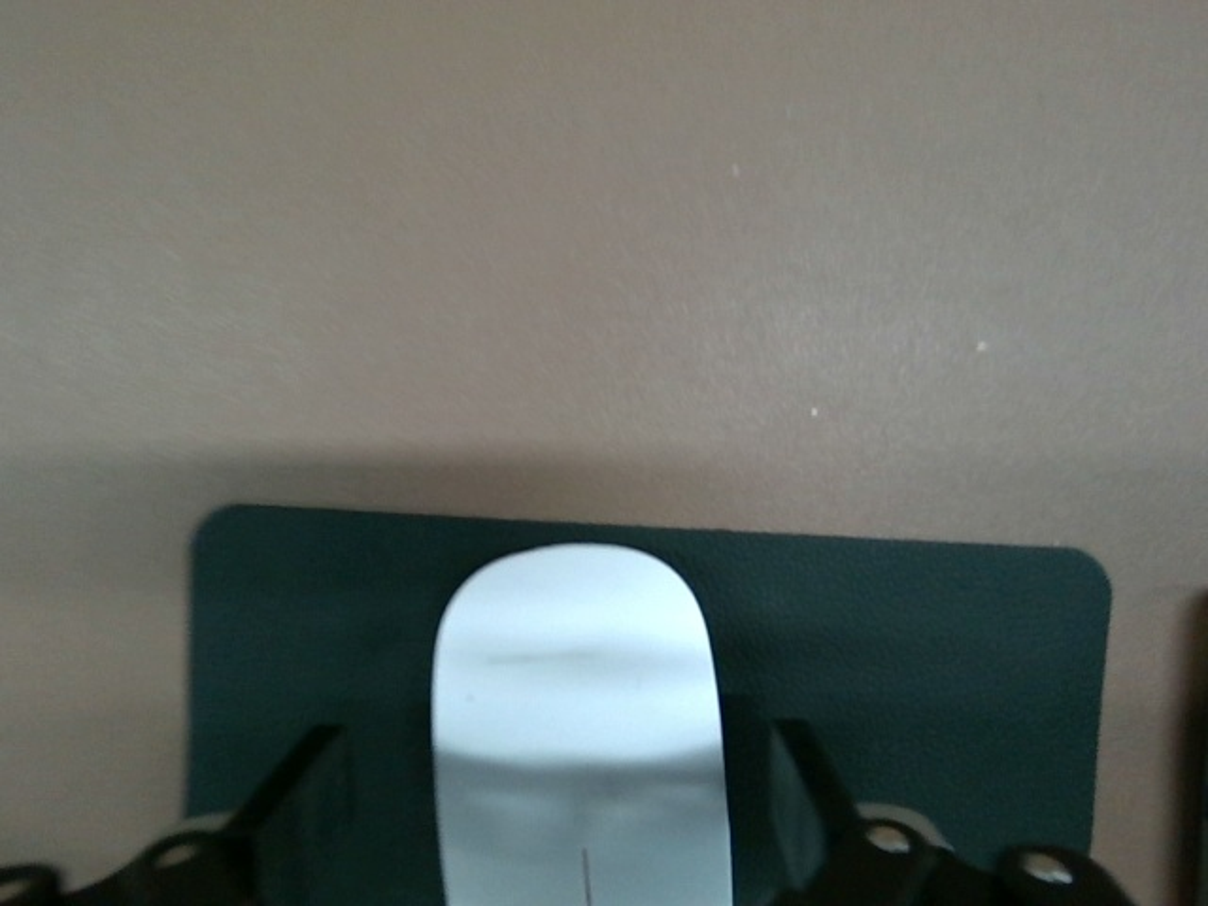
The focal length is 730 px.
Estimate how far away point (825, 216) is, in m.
0.157
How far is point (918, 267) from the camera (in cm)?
15.8
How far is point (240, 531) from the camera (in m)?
0.162
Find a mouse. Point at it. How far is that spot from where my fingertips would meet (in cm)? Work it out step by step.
Where the fingertips would meet: pixel (564, 737), depth ~ 16.4 cm
Mouse: pixel (576, 727), depth ~ 15.4 cm
Ahead = object depth - fingertip depth = 15.4 - 16.4 = -1.0 cm
Right of the fingertips ~ 0.3 cm
Down from the fingertips ~ -0.6 cm
Straight-line distance = sqrt(ahead**2 + right**2 + down**2) = sqrt((-1.0)**2 + 0.3**2 + (-0.6)**2) = 1.2 cm
